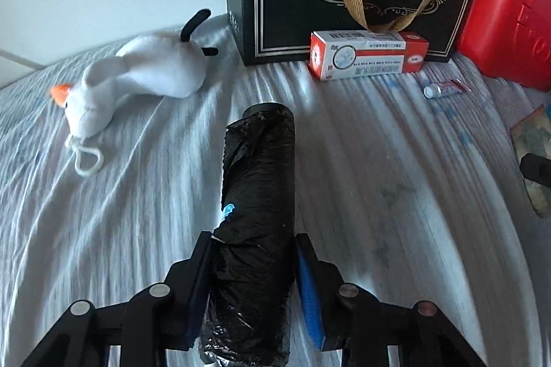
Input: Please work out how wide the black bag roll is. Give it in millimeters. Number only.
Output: 34
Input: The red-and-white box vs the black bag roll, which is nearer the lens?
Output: black bag roll
